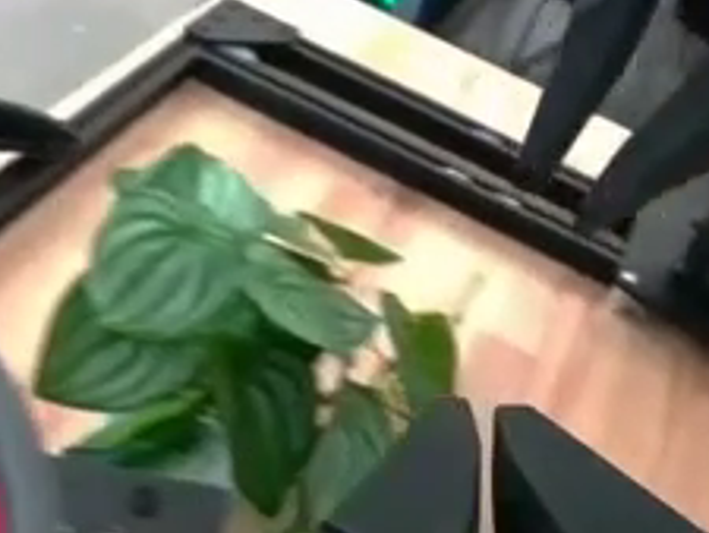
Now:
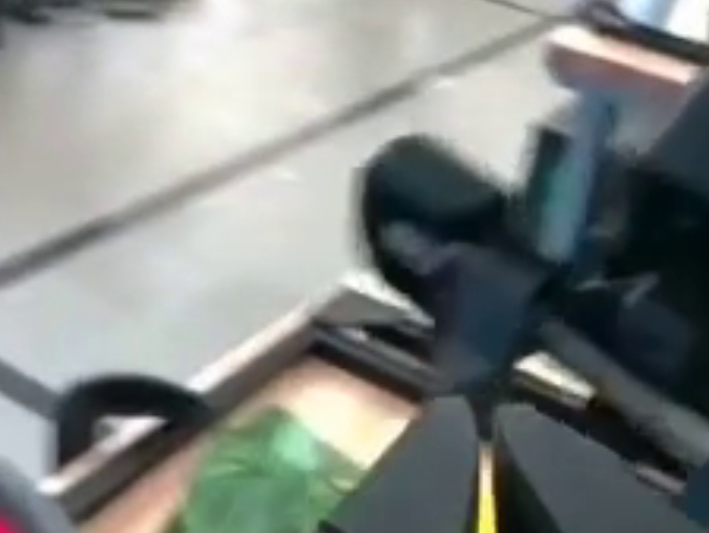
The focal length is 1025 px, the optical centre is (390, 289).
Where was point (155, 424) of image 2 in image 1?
[13, 160]
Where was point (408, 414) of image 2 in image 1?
[309, 152]
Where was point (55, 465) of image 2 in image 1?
out of view
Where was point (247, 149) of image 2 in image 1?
out of view
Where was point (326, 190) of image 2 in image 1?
out of view
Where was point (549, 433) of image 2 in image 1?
on the gripper
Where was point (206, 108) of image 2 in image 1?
out of view
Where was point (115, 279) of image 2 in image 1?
out of view
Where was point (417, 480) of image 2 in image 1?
on the gripper
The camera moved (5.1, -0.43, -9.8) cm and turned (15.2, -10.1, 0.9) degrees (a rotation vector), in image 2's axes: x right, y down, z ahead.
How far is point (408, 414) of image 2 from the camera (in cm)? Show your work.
In image 1: (309, 152)
Lens distortion: small
With the camera's turn undone = (309, 152) rotated by (-15.2, 10.1, -0.9) degrees = (491, 426)
Parallax in x = 491 - 408 = 83 px
Pixels from centre = 491 - 390 = 101 px
Depth = (focal length × move right - pixels from centre × move ahead) / parallax = (1025 × 5.1 - 101 × (-9.8)) / 83 = (5227.5 - (-989.8)) / 83 = 6217.3 / 83 = 74.9 cm
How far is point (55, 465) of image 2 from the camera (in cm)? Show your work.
In image 1: out of view, so can't triangulate
Depth by eye ≈ 67.3 cm
